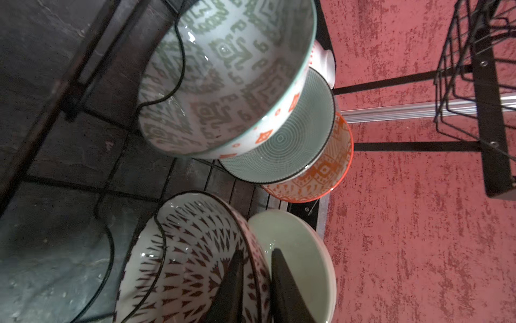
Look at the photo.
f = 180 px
> What is the distance that the fingertips are from the orange bowl at (x=307, y=187)?
The distance separating the orange bowl at (x=307, y=187) from the fingertips is 119 mm.
